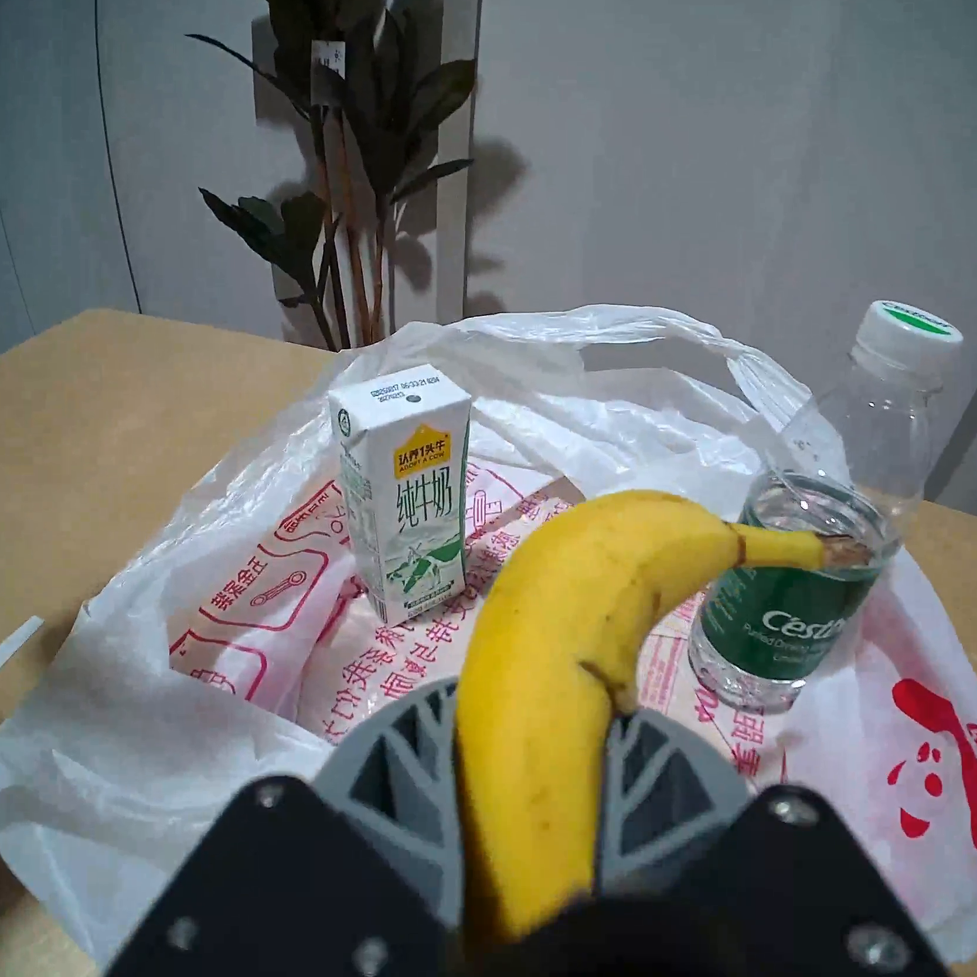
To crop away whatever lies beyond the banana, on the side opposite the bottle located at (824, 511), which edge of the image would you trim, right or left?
left
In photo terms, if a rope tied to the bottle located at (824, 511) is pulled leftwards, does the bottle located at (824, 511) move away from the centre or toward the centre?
toward the centre
